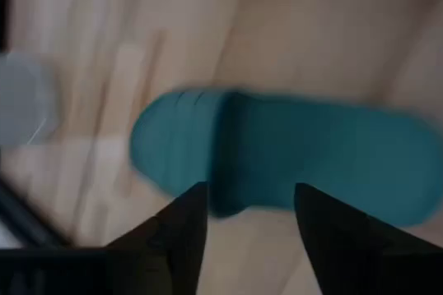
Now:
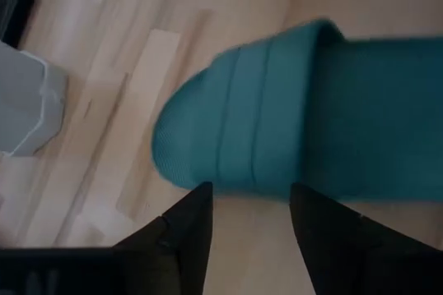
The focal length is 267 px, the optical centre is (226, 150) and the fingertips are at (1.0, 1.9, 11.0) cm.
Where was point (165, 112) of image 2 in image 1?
[137, 126]
